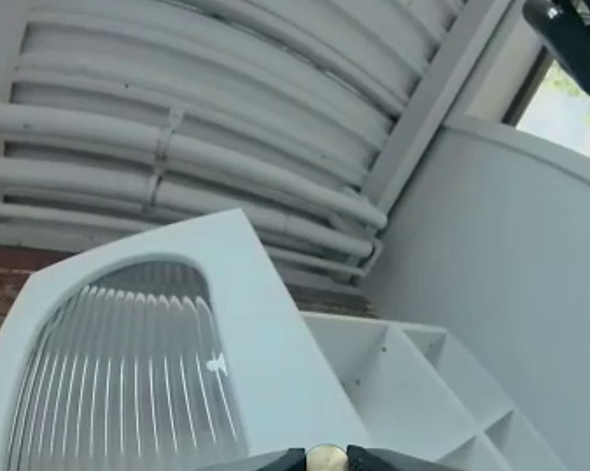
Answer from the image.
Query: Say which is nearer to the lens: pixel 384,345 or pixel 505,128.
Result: pixel 384,345
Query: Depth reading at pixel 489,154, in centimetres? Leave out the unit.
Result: 105.8
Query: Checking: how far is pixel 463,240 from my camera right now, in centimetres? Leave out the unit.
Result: 105.6
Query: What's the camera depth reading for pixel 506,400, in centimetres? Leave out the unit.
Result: 48.3
